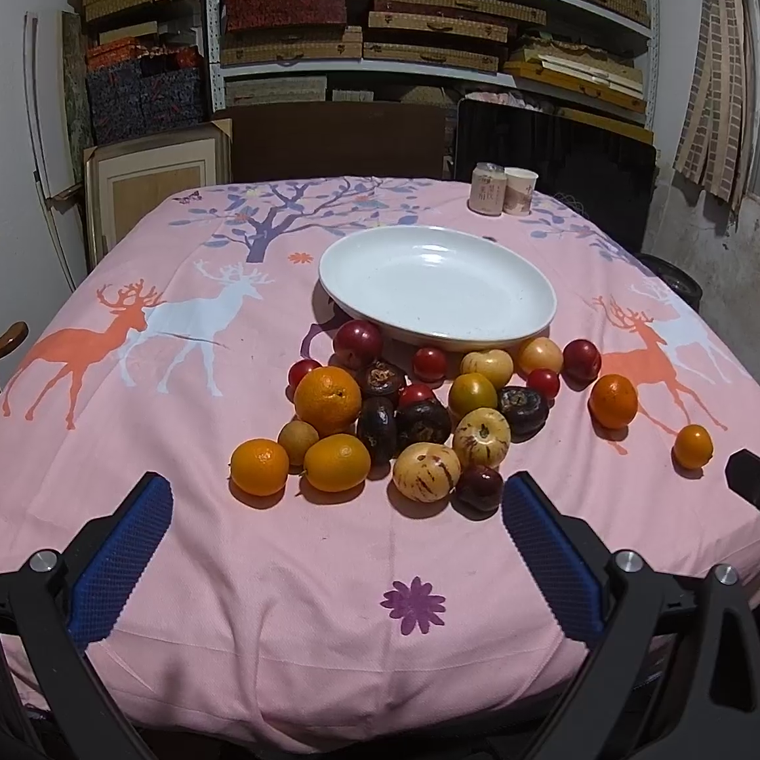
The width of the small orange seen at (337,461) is 4.1 centimetres.
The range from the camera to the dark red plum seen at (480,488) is 22.3 centimetres.
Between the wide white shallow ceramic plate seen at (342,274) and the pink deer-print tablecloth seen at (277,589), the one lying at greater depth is the wide white shallow ceramic plate.
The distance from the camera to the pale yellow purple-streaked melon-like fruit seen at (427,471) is 22.1 centimetres.
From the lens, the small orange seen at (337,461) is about 23.6 centimetres away.
